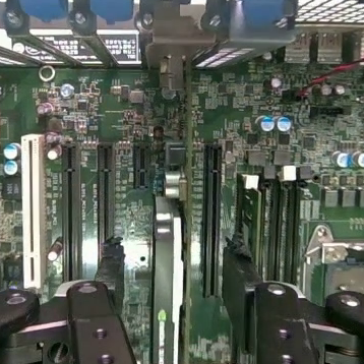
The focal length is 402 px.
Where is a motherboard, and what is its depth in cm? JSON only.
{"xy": [257, 159], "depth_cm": 23.1}
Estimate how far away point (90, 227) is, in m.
0.235
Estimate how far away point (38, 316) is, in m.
0.093
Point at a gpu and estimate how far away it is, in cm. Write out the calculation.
Pixel: (167, 234)
Endpoints: (154, 280), (182, 281)
Apparent size = sqrt((182 - 154)^2 + (281 - 280)^2) = 28 px
True size: about 1.1 cm
Distance from the camera = focal length * true size / apparent size = 402 * 1.1 / 28 = 15.8 cm
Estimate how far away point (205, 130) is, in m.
0.233
